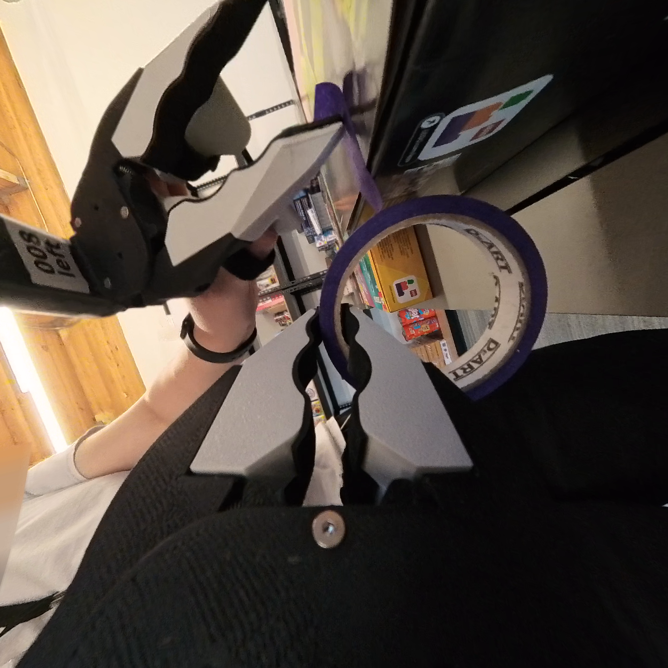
From where this photo was taken, how far away is the spot at (31,222)? (Unit: feet) Answer: Roughly 8.6 feet.
From where this photo was taken, how far away is the spot at (297,256)? (Unit: feet) Answer: Roughly 8.6 feet.
From where this photo was taken, how far away is the spot at (145,96)? (Unit: feet) Answer: Roughly 0.4 feet.
From where this photo was taken, how far away is the spot at (11,158)? (Unit: feet) Answer: Roughly 8.4 feet.
From where this photo was taken, how far away is the spot at (588,137)? (Unit: feet) Answer: Roughly 0.4 feet.
From where this photo was taken, how far away is the spot at (268,254)? (Unit: feet) Answer: Roughly 0.6 feet.
Say the depth of the spot at (27,199). (Unit: feet) Answer: Roughly 8.5 feet.
